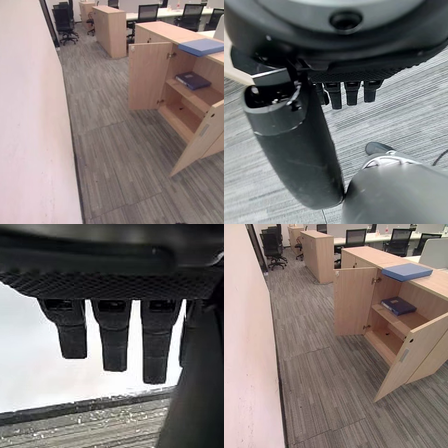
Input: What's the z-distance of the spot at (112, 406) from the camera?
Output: I'd say 607 mm.
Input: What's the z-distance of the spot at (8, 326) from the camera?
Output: I'd say 414 mm.
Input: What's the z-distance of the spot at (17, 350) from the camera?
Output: I'd say 462 mm.
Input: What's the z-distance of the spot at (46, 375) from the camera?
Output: I'd say 541 mm.
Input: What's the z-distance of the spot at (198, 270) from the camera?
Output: I'd say 78 mm.
